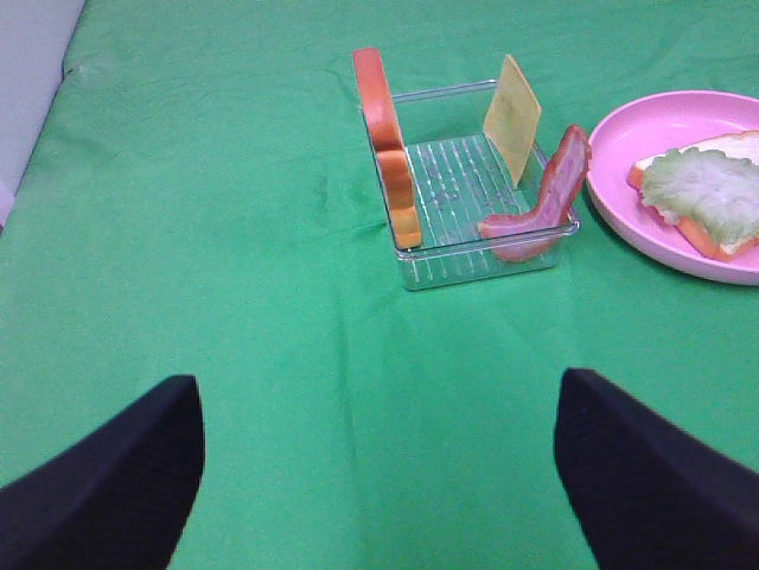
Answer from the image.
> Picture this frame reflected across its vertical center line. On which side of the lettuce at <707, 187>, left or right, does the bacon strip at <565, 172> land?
right
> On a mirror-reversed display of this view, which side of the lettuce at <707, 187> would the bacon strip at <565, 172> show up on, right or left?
right
